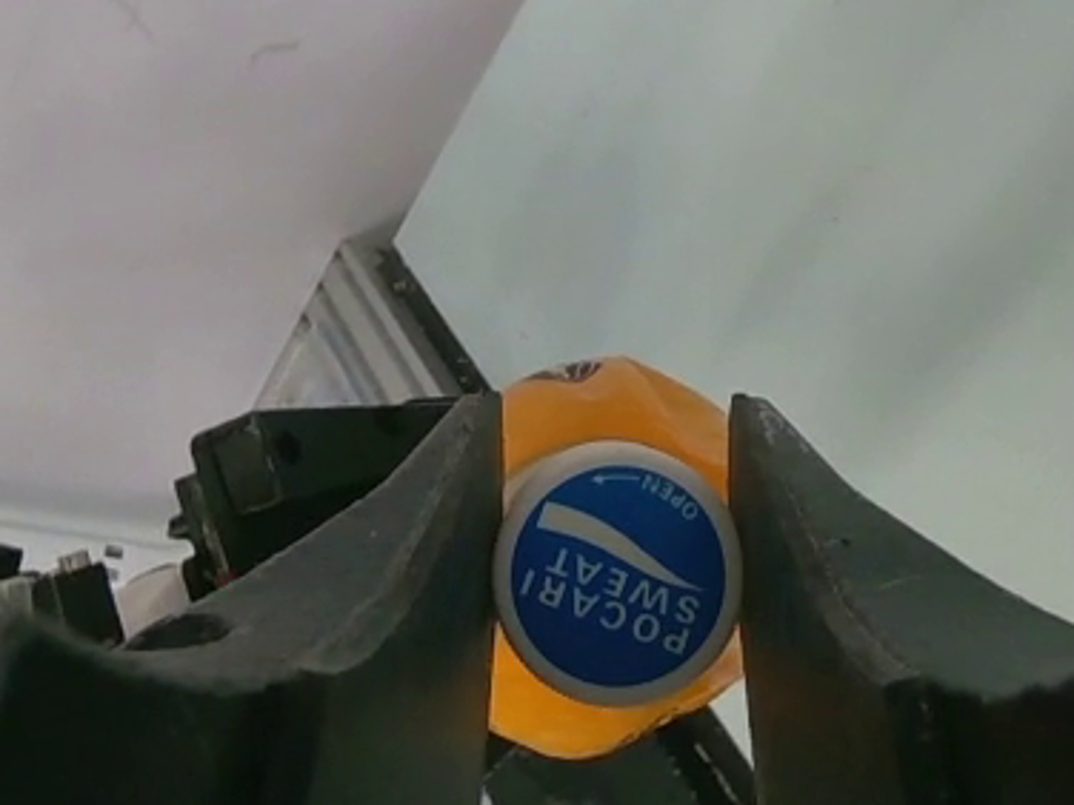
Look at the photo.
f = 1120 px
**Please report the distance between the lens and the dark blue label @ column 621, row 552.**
Maybe 12.2cm.

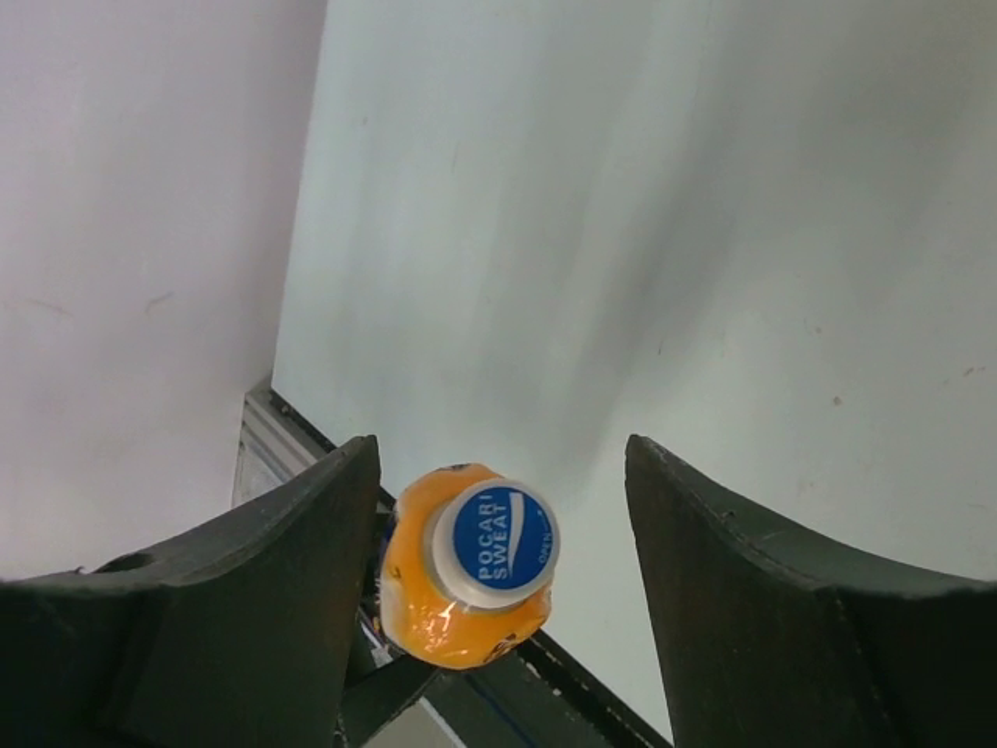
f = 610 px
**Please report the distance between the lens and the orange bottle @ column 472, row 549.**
Maybe 16.0cm.

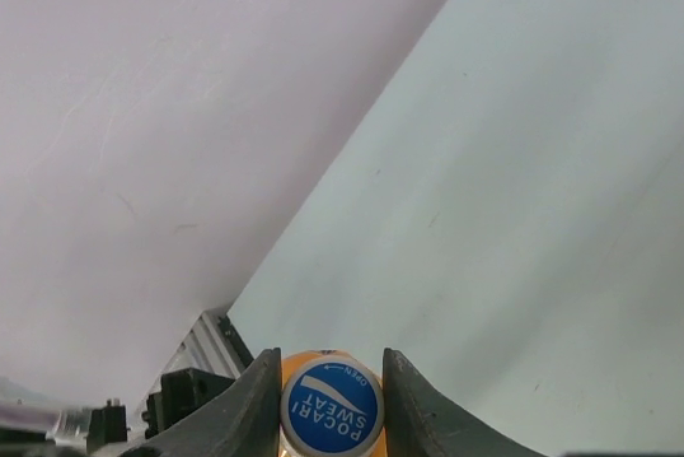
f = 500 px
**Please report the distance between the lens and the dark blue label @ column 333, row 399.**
Maybe 12.9cm.

